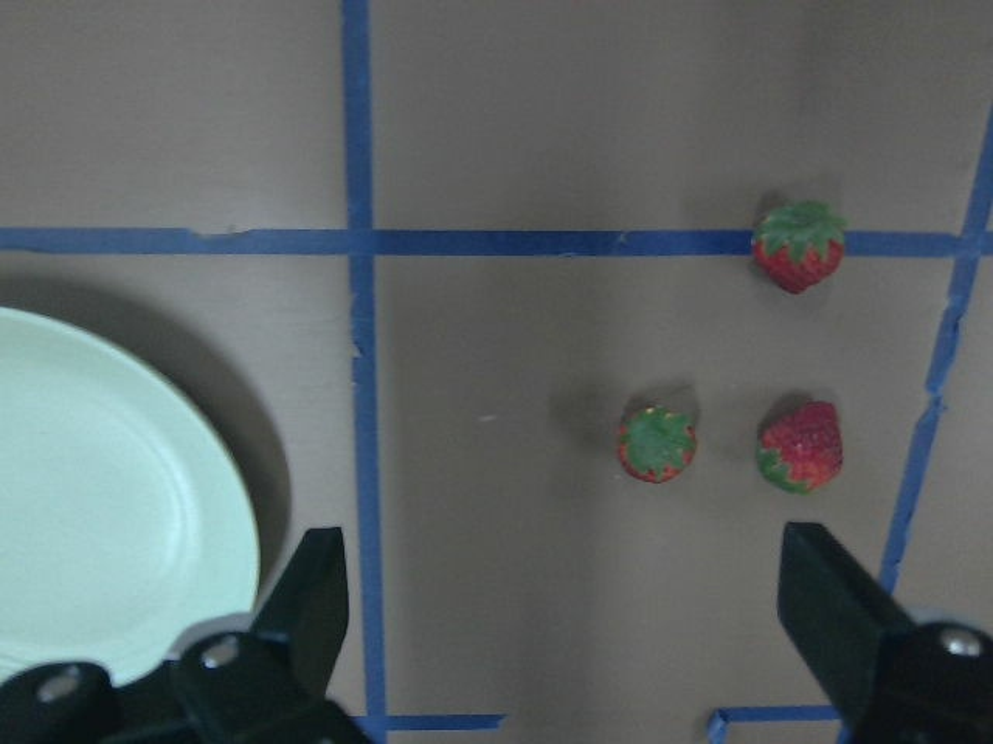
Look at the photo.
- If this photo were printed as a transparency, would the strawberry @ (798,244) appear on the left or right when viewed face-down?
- left
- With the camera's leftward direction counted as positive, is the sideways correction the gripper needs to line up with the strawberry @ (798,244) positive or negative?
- negative
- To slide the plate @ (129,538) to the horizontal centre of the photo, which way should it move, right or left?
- right
